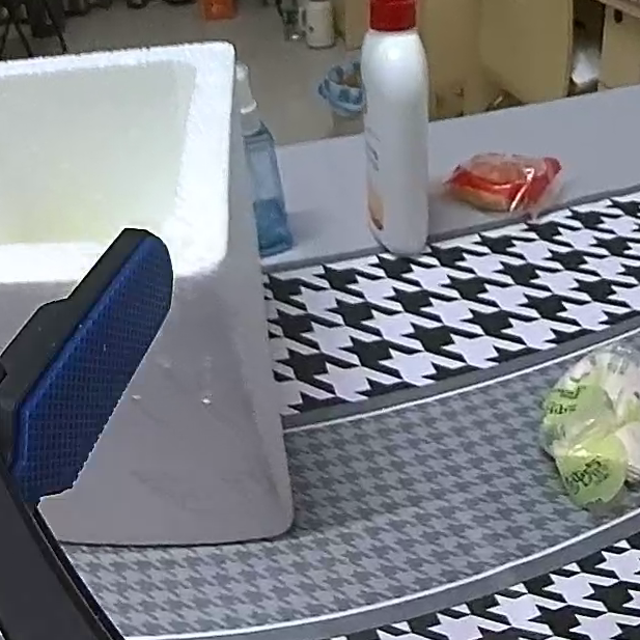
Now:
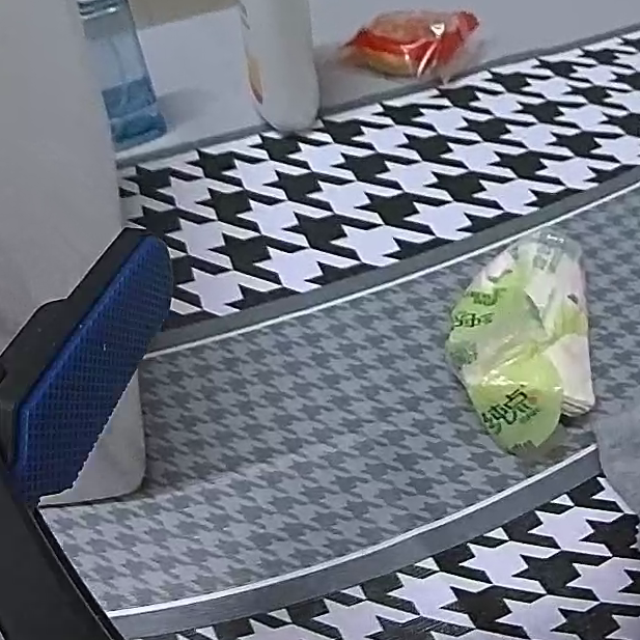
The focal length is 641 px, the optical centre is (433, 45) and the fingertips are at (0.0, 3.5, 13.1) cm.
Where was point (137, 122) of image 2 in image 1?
[268, 237]
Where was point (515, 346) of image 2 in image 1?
[594, 427]
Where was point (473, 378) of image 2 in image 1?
[561, 450]
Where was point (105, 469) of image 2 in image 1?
[255, 515]
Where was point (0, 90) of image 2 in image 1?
[238, 231]
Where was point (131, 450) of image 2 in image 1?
[280, 504]
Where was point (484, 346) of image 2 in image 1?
[571, 427]
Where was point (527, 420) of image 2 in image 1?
[599, 482]
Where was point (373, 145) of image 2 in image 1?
[474, 270]
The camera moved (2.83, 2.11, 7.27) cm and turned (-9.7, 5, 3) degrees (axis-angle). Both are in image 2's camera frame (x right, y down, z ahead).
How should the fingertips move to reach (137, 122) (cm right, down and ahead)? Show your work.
Match in image 1: (268, 237)
Lens distortion: too large to triangulate
Estimated depth: about 33.3 cm
Right of the camera: about -16.8 cm
Down from the camera: about 4.4 cm
Offset = (right, down, depth) - fingertips = (-16.8, 4.4, 33.3) - (0.0, 3.5, 13.1) = (-16.8, 0.9, 20.2) cm
Between the fingers? no
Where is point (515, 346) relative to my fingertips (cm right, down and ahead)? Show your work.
Match in image 1: (594, 427)
Lens distortion: too large to triangulate
Estimated depth: about 19.5 cm
Right of the camera: about 2.7 cm
Down from the camera: about 10.0 cm
Offset = (right, down, depth) - fingertips = (2.7, 10.0, 19.5) - (0.0, 3.5, 13.1) = (2.7, 6.5, 6.4) cm
Between the fingers? no
